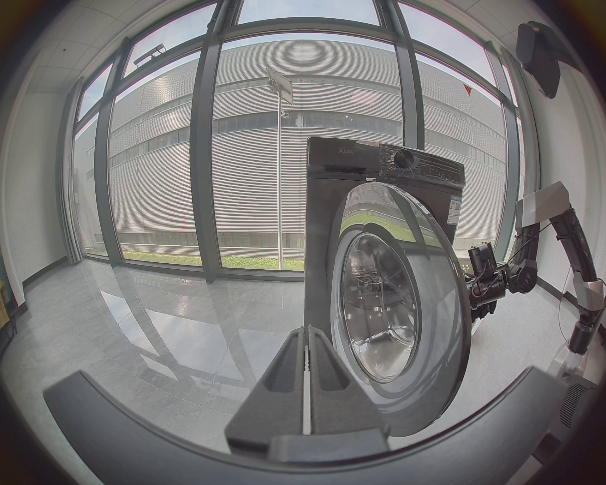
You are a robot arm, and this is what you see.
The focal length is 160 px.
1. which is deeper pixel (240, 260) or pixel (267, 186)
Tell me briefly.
Probably pixel (240, 260).
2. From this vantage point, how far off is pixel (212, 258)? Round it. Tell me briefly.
Looks like 1.16 m.
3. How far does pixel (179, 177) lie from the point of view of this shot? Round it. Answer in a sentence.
It's about 1.05 m away.
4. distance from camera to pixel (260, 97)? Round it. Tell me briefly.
Looks like 0.88 m.
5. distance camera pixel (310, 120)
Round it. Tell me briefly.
0.93 m.
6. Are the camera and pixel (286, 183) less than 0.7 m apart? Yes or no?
no
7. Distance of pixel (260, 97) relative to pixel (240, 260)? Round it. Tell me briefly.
Straight line: 1.22 m.
